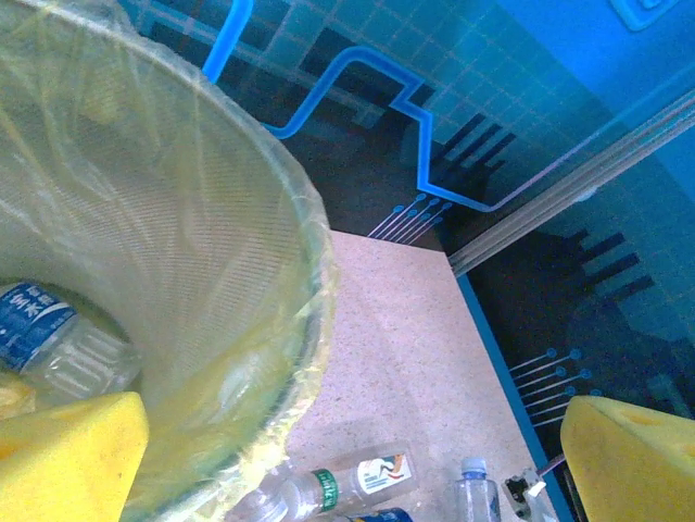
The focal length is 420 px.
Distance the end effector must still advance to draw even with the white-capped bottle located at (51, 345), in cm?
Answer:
19.3 centimetres from the fingertips.
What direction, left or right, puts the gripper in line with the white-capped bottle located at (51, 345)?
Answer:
Going by the photo, left.
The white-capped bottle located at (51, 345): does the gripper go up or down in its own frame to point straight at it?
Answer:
Shift down.
